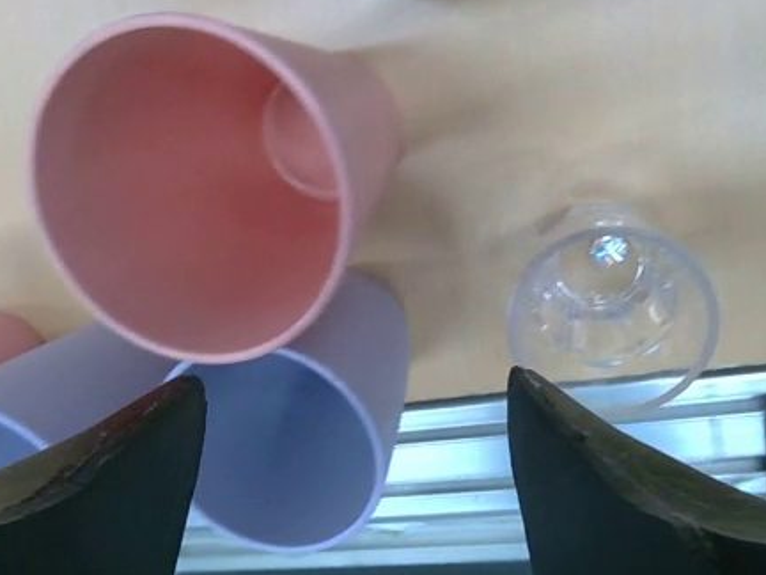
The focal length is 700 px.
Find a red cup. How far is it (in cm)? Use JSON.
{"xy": [217, 158], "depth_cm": 25.0}
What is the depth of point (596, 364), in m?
0.297
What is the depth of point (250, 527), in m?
0.238
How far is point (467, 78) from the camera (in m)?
0.267
